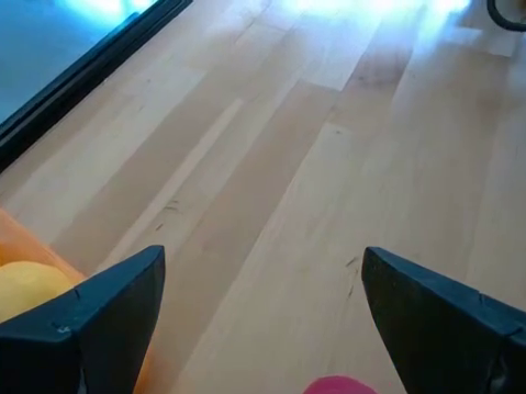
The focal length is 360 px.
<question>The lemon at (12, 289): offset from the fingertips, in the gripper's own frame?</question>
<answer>13.6 centimetres to the left, 6.0 centimetres down, 7.4 centimetres forward</answer>
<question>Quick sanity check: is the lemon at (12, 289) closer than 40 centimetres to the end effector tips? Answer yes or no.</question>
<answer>yes</answer>
